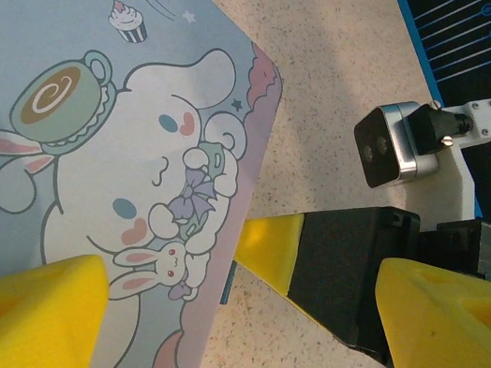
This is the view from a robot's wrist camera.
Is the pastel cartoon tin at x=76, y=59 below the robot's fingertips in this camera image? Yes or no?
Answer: No.
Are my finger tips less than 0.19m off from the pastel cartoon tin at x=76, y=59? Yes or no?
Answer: Yes.
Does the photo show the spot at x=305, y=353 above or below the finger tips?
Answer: Below.
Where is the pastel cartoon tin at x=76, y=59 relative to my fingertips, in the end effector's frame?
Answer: 0.052m to the left, then 0.045m up, then 0.044m forward.
